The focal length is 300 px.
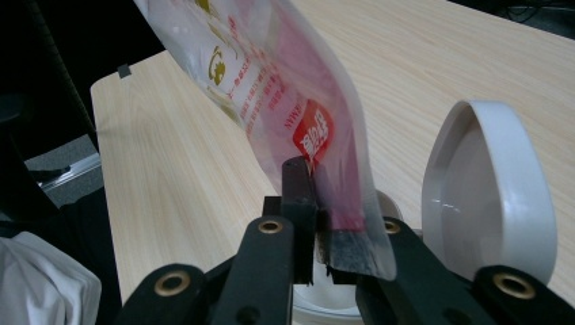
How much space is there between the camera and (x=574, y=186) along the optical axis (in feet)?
0.84

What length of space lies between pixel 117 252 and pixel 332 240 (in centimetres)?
29.6

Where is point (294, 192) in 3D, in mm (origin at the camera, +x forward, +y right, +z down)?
(84, 2, 9)

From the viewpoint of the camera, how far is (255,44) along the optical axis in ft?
0.33

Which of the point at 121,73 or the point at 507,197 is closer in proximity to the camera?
the point at 507,197

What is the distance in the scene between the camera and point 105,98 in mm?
497

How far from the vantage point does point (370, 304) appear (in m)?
0.07

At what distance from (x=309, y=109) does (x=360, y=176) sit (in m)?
0.03

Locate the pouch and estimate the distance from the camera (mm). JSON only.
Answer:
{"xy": [285, 88], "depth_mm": 96}

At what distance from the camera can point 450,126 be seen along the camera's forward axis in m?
0.12

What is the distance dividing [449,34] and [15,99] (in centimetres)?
64.7

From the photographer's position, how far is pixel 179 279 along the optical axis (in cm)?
6.0

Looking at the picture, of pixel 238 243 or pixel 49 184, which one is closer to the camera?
pixel 238 243

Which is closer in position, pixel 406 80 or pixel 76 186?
pixel 406 80

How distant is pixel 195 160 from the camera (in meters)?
0.36

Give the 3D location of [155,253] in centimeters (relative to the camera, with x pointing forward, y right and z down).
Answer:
(29.0, -13.0, 9.1)

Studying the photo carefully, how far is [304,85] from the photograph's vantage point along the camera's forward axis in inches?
3.38

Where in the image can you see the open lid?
(490, 190)

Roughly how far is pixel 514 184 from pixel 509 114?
25mm
